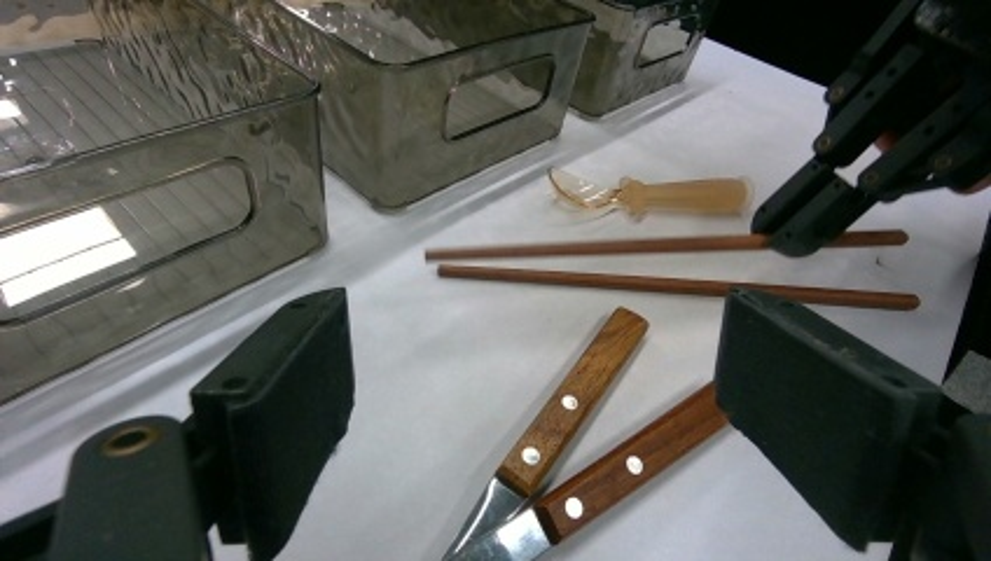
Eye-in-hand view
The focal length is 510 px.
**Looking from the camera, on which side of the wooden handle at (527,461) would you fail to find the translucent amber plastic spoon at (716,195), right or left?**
left

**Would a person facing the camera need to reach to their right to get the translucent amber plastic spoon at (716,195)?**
no

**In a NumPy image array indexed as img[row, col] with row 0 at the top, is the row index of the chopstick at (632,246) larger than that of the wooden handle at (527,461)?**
no

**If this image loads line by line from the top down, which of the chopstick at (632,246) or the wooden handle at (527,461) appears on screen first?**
the chopstick

